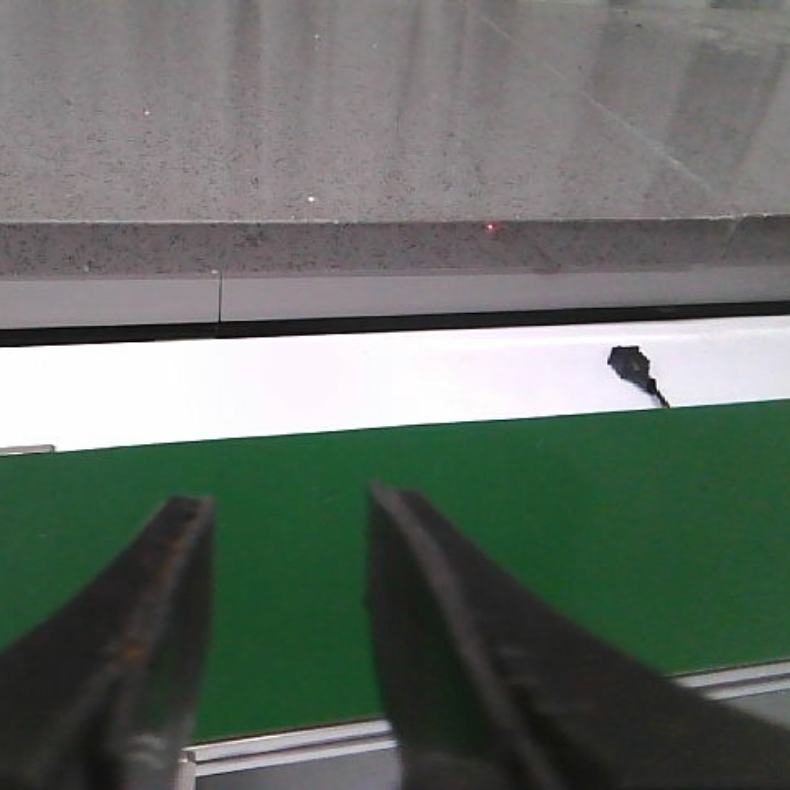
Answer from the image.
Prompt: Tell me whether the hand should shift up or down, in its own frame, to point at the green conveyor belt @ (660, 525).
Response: Down

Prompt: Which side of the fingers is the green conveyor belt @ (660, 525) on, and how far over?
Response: Right: 17.8 cm

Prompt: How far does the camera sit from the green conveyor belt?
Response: ~38.2 cm

